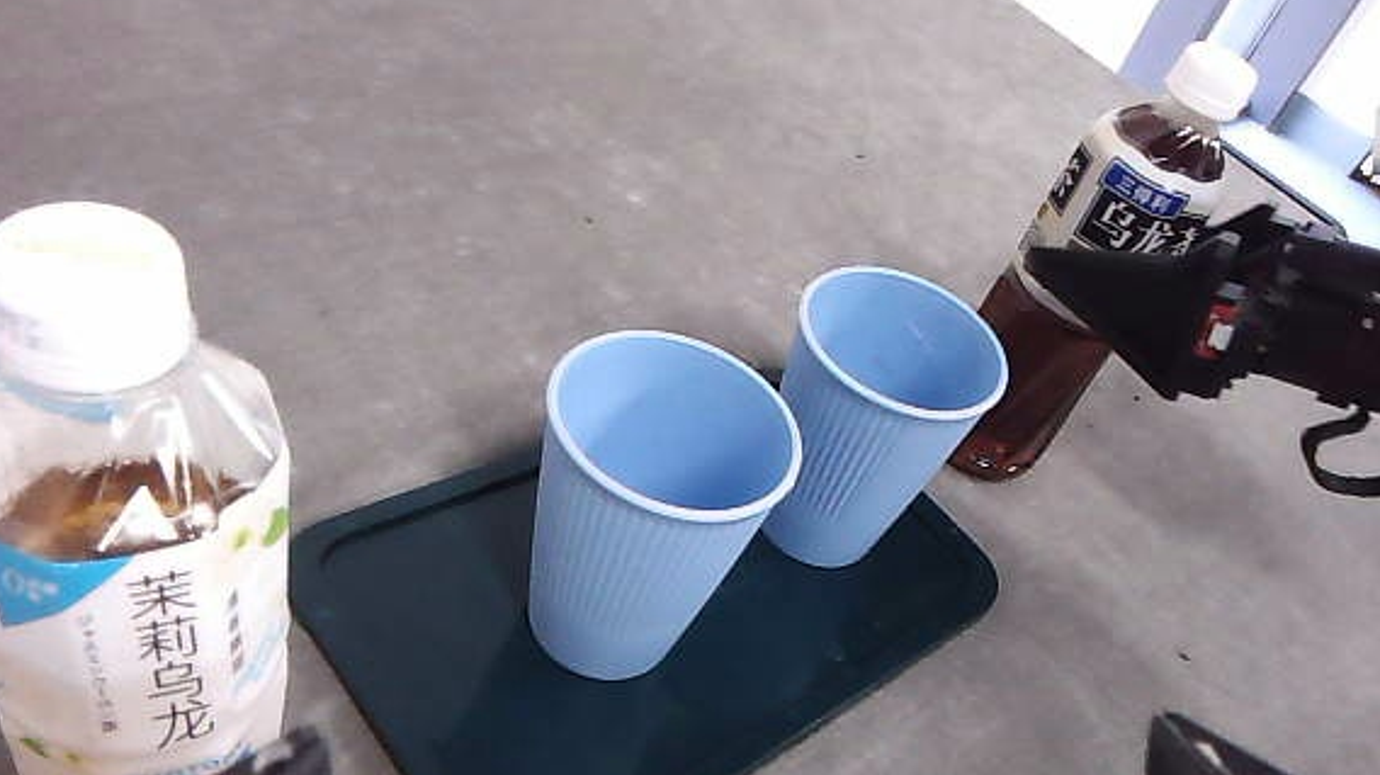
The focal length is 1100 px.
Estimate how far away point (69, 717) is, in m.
0.224
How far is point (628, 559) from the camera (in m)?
0.341
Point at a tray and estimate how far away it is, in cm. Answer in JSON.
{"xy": [543, 771], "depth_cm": 37.5}
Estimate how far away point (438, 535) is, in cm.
42.8
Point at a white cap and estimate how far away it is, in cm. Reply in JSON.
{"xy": [83, 290], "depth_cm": 17.8}
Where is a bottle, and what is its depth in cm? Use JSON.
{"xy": [1138, 188], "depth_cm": 44.1}
